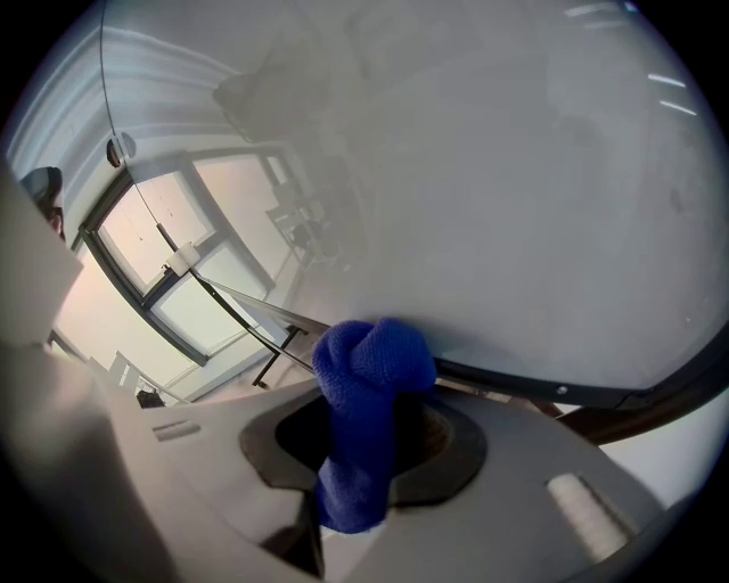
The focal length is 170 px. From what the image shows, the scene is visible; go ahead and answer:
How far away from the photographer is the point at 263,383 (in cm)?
111.8

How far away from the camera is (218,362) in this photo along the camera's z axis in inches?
49.09

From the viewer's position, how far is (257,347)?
1.268 meters

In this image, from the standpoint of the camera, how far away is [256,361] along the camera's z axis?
4.189 feet

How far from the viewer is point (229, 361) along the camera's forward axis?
1234 millimetres

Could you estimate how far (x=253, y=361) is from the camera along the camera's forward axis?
1.267 m

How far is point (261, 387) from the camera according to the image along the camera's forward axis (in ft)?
3.651

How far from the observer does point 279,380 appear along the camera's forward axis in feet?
3.699

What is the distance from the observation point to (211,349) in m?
1.331
